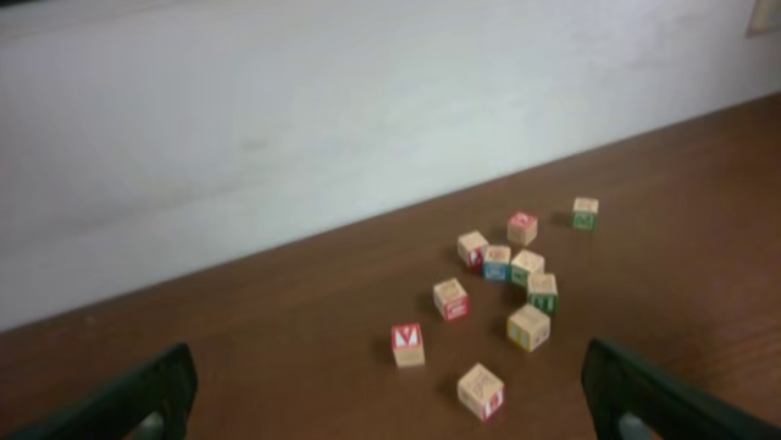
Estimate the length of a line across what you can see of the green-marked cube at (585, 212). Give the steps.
Real size ≈ 4.2 cm
Endpoints: (583, 228), (587, 198)
Size in pixels = √((587 - 583)² + (228 - 198)²) = 30 px
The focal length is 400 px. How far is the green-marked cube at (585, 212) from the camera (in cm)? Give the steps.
Depth = focal length · real size / size in pixels = 400 · 4.2 / 30 = 56.0 cm
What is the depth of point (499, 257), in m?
0.490
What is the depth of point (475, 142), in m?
0.659
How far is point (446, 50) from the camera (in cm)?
56.6
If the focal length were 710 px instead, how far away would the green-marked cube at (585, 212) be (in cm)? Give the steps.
Depth = focal length · real size / size in pixels = 710 · 4.2 / 30 = 99.4 cm
